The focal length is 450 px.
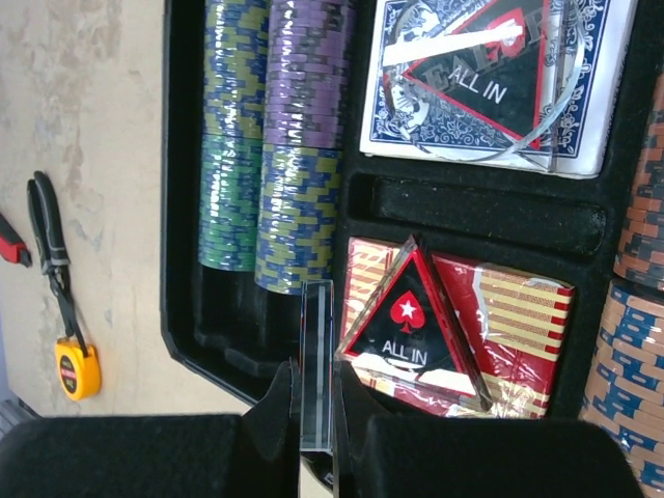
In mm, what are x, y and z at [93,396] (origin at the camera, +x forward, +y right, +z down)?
(463, -250, 155)

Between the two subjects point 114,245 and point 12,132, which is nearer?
point 114,245

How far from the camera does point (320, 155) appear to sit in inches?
7.67

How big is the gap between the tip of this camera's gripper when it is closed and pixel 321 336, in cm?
1.0

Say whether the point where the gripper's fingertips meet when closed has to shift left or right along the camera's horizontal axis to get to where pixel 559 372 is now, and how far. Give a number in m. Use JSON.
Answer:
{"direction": "right", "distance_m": 0.083}

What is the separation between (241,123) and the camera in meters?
0.218

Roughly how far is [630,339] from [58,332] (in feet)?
1.807

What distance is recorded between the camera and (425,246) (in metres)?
0.177

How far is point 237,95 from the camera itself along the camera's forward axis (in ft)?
0.706

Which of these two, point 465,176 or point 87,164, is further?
point 87,164

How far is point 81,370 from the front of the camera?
1.411ft

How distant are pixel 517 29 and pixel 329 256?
11.5 cm

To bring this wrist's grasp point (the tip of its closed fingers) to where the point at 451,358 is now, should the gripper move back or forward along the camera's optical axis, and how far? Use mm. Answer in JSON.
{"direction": "forward", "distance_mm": 23}

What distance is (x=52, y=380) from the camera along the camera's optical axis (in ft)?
1.752

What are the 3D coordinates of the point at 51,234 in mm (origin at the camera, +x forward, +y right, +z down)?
(458, -290, -14)

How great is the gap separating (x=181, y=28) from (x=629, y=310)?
0.231 m

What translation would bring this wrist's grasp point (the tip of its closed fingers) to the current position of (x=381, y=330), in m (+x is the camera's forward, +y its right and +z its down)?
(0.042, 0.025, -0.004)

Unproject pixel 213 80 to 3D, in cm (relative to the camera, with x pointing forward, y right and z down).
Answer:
(21.7, -5.7, -8.1)

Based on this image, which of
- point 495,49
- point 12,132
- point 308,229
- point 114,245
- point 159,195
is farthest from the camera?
point 12,132

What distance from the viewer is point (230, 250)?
0.231 meters

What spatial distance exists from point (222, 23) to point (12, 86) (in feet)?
1.432

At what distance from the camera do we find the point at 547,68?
13.9 centimetres

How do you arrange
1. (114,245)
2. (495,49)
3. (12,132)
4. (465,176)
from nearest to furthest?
(495,49) < (465,176) < (114,245) < (12,132)

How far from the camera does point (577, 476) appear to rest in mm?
31

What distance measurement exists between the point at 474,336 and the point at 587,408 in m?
0.043

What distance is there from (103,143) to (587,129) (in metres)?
0.377

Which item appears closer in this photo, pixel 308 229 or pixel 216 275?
pixel 308 229
